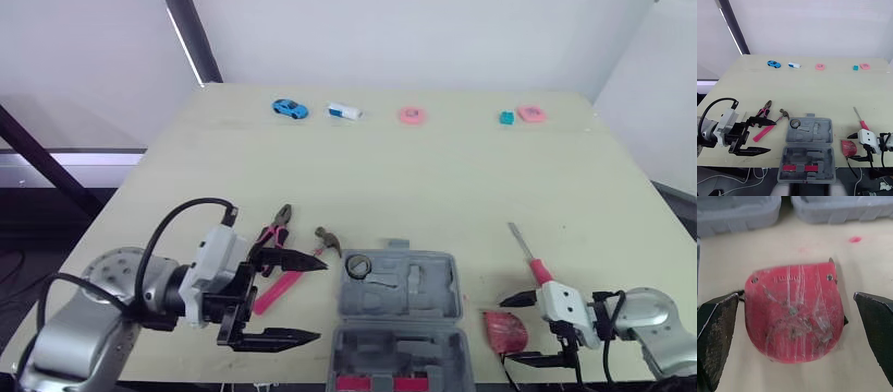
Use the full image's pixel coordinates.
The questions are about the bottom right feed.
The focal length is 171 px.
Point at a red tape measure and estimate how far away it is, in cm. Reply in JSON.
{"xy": [794, 322], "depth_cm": 9.2}
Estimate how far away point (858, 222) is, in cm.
14.2
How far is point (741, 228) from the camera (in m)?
0.130
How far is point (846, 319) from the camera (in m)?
0.111
